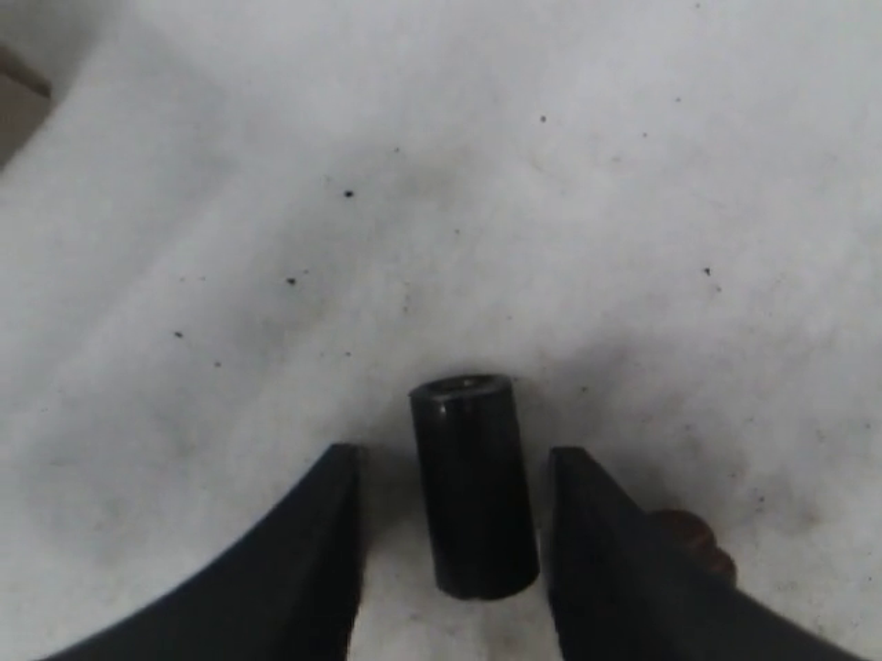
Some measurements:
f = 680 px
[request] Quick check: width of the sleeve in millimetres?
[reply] That'd be about 18 mm.
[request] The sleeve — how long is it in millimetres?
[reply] About 38 mm.
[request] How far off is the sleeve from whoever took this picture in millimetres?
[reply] It's 115 mm away.
